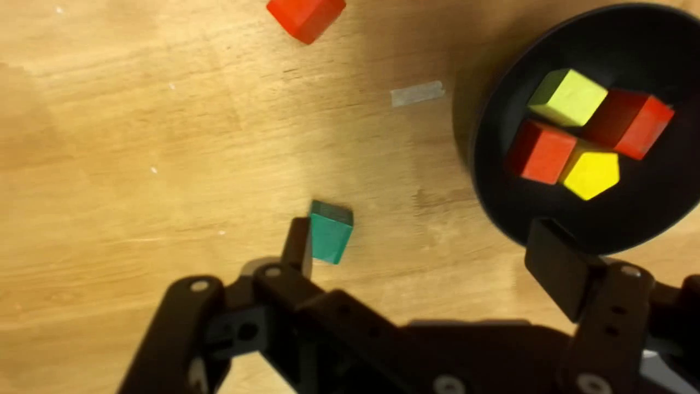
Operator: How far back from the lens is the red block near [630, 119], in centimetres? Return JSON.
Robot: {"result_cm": 27.6}
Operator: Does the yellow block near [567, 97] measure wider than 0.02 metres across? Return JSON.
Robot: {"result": true}
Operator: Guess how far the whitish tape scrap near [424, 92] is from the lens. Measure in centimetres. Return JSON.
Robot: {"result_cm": 31.3}
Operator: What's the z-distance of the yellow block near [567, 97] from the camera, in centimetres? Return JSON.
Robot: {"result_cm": 28.1}
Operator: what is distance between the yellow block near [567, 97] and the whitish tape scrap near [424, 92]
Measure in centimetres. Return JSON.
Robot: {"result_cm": 10.1}
